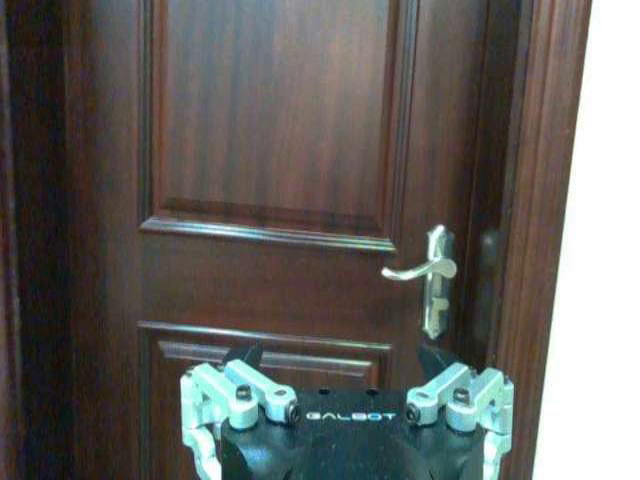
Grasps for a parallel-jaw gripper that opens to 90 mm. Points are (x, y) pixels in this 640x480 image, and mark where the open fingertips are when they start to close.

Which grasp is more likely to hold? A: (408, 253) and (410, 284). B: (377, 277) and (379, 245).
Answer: A

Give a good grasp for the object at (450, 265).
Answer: [[414, 252], [414, 280]]

